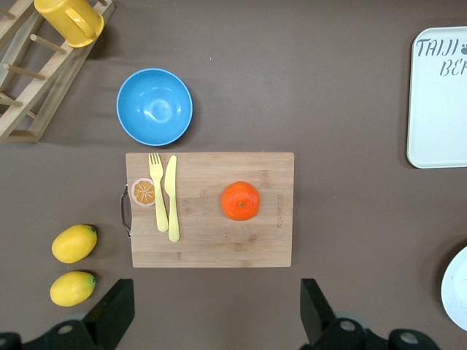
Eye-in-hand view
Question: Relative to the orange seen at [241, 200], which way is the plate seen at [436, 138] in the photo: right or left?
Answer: Right.

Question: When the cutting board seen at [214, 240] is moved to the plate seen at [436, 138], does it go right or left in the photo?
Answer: Right.

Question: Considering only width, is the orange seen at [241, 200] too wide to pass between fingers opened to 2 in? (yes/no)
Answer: Yes.

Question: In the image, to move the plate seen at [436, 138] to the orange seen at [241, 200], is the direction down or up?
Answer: Down.

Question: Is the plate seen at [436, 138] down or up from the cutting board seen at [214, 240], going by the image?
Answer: Up.

